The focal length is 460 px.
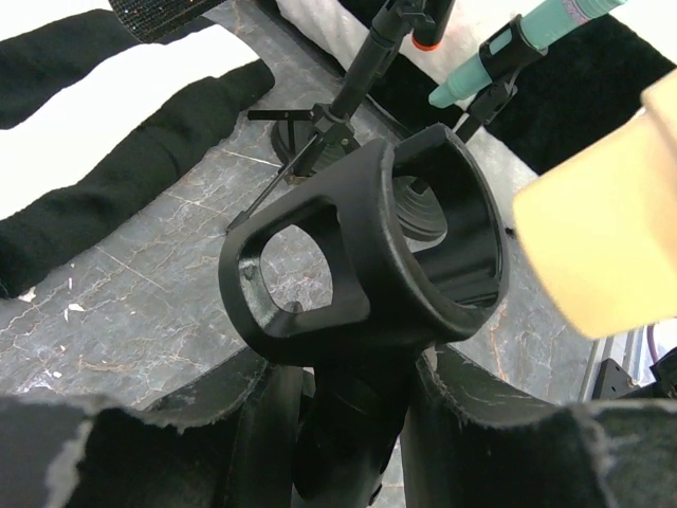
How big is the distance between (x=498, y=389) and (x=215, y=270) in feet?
0.942

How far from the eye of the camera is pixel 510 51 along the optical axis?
0.400 m

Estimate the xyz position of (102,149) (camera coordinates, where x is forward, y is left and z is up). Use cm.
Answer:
(31.8, 16.2, 7.2)

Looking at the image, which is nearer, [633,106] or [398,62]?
[633,106]

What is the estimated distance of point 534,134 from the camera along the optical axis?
19.47 inches

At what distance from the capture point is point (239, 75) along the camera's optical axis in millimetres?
458

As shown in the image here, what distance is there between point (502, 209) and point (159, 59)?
1.344 feet

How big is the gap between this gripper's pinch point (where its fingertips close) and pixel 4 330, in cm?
21.0

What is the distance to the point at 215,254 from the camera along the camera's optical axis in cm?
34.9

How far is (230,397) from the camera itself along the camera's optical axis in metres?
0.077

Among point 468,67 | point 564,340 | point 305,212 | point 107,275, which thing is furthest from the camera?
point 564,340

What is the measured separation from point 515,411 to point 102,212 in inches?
11.42

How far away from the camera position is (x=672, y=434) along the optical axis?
31 millimetres

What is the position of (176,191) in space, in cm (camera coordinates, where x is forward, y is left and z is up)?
(36.7, 12.9, 5.0)

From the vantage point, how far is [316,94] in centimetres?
57.1

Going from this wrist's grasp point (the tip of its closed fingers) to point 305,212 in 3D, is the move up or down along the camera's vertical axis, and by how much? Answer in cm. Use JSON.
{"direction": "up", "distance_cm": 2.7}

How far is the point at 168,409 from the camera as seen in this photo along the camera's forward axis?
0.069 m

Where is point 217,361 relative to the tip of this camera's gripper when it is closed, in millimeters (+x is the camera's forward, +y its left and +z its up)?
(150, 82, -51)

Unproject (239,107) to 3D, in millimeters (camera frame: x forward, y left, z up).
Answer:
(446, 95, 142)

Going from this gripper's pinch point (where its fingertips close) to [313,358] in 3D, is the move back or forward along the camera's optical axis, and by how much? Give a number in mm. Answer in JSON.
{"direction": "back", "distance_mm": 52}

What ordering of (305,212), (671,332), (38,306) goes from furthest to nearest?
1. (671,332)
2. (38,306)
3. (305,212)

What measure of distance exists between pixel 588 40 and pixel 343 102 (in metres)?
0.275

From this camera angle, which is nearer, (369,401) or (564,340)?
(369,401)

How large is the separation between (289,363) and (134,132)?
298 mm

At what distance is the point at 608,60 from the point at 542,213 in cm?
50.0

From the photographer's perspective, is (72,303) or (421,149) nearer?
(421,149)

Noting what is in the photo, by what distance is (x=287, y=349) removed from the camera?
0.097 m
